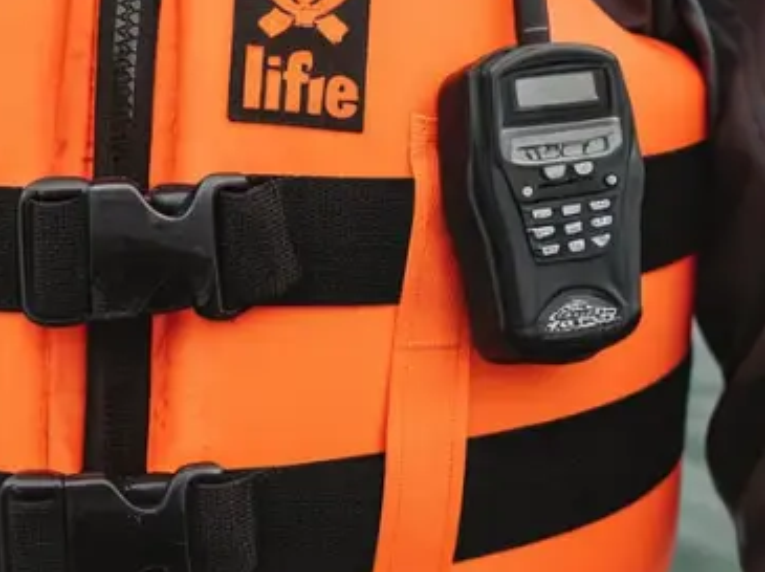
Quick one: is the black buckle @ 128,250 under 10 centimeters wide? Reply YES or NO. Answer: YES
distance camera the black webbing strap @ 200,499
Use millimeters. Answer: Close to 864 millimeters.
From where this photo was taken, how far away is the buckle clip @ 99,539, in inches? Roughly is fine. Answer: I'd say 34 inches.
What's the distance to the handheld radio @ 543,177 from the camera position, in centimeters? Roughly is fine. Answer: 85 centimeters, roughly.
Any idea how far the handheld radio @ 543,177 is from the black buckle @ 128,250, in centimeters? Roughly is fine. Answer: They're about 16 centimeters apart.
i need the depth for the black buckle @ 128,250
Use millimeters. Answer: It's about 852 millimeters away.
